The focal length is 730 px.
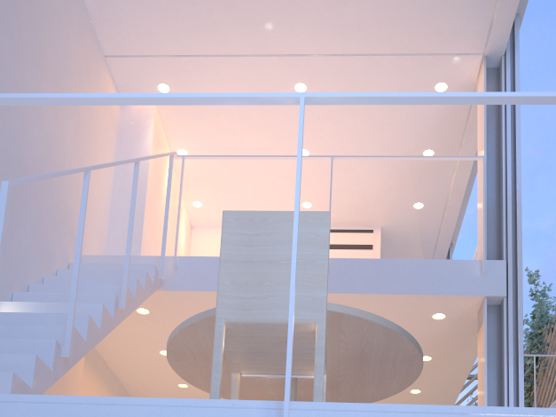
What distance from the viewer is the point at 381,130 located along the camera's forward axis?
426cm

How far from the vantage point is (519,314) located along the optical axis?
311 centimetres

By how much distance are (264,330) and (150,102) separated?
1.29 ft

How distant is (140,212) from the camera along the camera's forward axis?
12.6ft

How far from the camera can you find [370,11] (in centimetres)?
368

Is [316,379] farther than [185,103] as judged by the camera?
No

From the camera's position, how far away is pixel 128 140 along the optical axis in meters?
4.08

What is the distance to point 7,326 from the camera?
221 cm

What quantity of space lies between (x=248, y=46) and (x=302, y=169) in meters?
0.87

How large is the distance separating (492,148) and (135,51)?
5.56 ft

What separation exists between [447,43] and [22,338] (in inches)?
97.5

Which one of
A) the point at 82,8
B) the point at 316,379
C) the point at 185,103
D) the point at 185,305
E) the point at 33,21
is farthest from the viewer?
the point at 82,8

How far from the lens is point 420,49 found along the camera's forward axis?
3.82m

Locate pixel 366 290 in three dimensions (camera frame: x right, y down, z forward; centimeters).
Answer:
(37, 32, 322)

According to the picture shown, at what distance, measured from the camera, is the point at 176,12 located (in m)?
3.75

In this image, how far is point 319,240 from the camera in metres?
1.36

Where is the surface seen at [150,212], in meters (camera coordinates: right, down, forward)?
(-0.64, 0.03, 3.96)

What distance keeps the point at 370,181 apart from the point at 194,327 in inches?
122

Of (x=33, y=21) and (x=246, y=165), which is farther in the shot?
(x=246, y=165)

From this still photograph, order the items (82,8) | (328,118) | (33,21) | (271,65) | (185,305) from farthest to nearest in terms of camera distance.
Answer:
1. (328,118)
2. (271,65)
3. (82,8)
4. (185,305)
5. (33,21)

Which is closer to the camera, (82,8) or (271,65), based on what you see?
(82,8)

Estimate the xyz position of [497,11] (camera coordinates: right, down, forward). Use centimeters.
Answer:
(92, -76, 364)

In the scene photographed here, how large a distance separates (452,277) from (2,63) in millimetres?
1835
